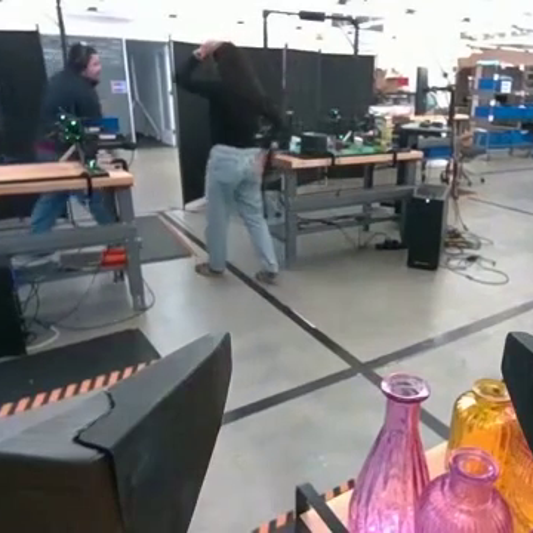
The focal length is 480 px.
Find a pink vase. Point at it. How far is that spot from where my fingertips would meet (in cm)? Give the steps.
Where the fingertips would meet: at (374, 354), depth ~ 11.0 cm
Pink vase: at (394, 473), depth ~ 34.3 cm
Forward = object depth - fingertip depth = 34.3 - 11.0 = 23.3 cm
Right of the fingertips ~ 3.6 cm
Down from the fingertips ~ 12.6 cm
Straight-line distance = sqrt(forward**2 + right**2 + down**2) = sqrt(23.3**2 + 3.6**2 + 12.6**2) = 26.7 cm
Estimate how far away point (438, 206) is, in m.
3.63
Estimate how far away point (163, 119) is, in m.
5.24
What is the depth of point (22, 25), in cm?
389.9
